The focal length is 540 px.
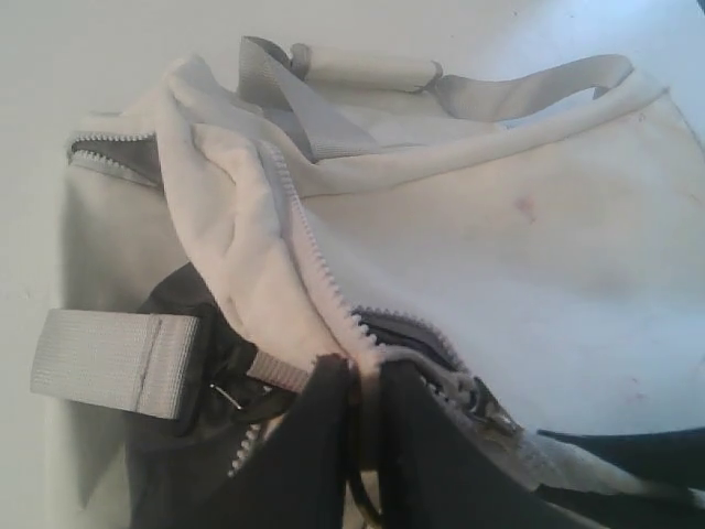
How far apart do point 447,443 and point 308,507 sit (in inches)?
0.98

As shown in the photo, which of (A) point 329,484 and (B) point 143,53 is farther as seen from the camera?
(B) point 143,53

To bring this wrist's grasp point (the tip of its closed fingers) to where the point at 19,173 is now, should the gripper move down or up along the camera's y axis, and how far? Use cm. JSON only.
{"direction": "up", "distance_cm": 7.1}

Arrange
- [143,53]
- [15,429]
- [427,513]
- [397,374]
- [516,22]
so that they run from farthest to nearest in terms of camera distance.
[516,22], [143,53], [15,429], [397,374], [427,513]

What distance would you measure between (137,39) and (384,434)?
15.63 inches

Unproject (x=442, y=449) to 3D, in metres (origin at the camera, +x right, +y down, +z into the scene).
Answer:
(0.013, 0.030, 0.078)

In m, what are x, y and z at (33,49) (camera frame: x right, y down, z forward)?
(-0.214, -0.129, 0.370)

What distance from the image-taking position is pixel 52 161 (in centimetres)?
33.3

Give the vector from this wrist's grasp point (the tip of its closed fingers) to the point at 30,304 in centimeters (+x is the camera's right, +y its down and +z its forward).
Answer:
(-17.3, 0.3, 17.3)

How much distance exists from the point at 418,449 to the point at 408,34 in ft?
1.588

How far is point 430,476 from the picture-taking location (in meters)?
0.071

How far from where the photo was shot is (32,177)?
324mm

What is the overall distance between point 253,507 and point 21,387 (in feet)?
0.862

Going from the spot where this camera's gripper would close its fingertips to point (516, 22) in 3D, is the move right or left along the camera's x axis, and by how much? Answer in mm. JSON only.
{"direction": "right", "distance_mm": 173}

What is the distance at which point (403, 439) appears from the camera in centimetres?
8.1

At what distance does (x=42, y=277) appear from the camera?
30.1 centimetres

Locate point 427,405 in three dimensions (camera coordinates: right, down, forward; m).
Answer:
(0.013, 0.028, 0.092)

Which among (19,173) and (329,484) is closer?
(329,484)

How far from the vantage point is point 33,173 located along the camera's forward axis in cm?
32.5

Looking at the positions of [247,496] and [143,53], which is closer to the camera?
[247,496]

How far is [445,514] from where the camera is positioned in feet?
0.204

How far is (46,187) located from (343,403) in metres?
0.298

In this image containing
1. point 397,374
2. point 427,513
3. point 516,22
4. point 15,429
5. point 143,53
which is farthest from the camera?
point 516,22

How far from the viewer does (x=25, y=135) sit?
0.336 meters

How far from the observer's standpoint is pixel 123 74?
38.0 centimetres

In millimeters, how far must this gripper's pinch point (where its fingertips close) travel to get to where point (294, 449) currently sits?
42
